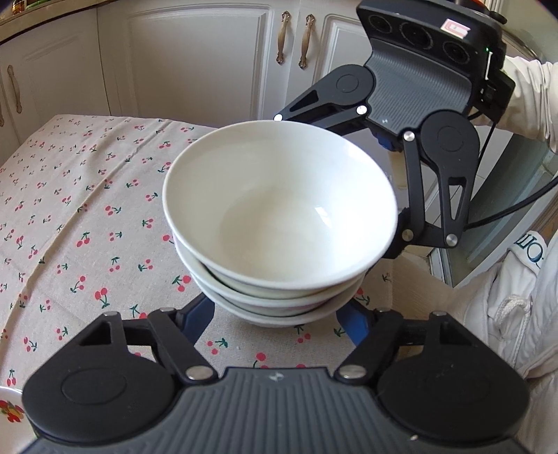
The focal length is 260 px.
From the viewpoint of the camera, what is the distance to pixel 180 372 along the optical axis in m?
0.059

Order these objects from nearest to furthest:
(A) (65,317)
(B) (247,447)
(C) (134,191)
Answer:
(B) (247,447)
(A) (65,317)
(C) (134,191)

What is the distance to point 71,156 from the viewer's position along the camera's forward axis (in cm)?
25.8

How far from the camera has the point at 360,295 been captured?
0.190 meters

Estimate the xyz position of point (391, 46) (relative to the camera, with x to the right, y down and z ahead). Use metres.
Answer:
(0.078, -0.128, 0.130)

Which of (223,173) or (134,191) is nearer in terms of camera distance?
(223,173)

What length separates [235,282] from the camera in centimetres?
9.5

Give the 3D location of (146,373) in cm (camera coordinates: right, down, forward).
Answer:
(-3.4, 3.6, 5.5)

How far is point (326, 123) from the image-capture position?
0.571ft

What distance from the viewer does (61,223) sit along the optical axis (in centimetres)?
19.6

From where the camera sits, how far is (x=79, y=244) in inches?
7.30

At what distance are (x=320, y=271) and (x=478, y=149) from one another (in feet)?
0.407

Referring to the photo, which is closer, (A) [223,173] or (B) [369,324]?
(B) [369,324]

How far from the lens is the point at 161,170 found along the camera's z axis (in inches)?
9.97

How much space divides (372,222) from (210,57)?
2.218 feet

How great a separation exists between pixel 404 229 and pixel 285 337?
0.103 meters

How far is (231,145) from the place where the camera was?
0.145 meters

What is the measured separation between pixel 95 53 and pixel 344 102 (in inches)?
34.50

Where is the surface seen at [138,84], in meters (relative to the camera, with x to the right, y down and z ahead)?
(-0.441, -0.481, 0.643)

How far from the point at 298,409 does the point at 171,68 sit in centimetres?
81.3

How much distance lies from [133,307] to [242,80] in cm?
63.7

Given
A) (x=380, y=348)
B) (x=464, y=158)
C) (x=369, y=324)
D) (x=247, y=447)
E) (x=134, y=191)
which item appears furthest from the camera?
(x=134, y=191)

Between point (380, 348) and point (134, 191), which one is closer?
point (380, 348)
